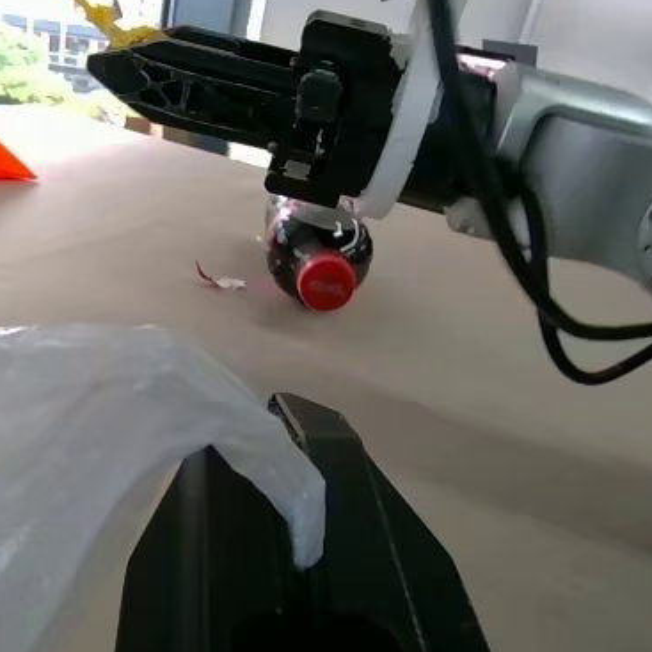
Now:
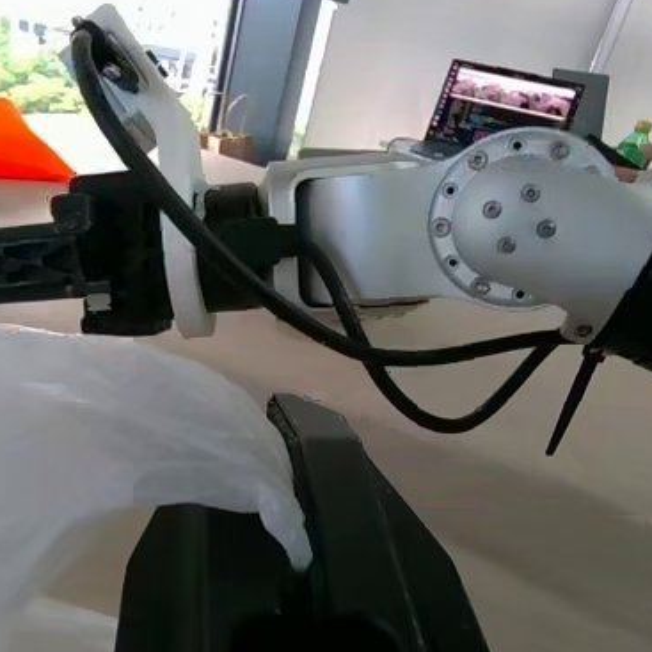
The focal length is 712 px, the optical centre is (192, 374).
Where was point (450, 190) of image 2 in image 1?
moved
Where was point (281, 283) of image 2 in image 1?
moved
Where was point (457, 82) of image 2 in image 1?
hidden
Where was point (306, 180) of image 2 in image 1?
moved
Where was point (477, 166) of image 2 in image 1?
moved
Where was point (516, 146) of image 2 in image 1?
moved
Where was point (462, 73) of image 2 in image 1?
hidden
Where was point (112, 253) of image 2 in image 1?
moved
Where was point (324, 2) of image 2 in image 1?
out of view
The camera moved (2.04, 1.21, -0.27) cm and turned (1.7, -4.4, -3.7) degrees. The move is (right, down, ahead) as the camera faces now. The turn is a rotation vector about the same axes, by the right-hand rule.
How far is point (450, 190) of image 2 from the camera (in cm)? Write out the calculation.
In image 1: it moved, so can't triangulate
Depth ≈ 22.0 cm
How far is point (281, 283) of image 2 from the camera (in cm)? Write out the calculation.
In image 1: it moved, so can't triangulate
Depth ≈ 23.8 cm
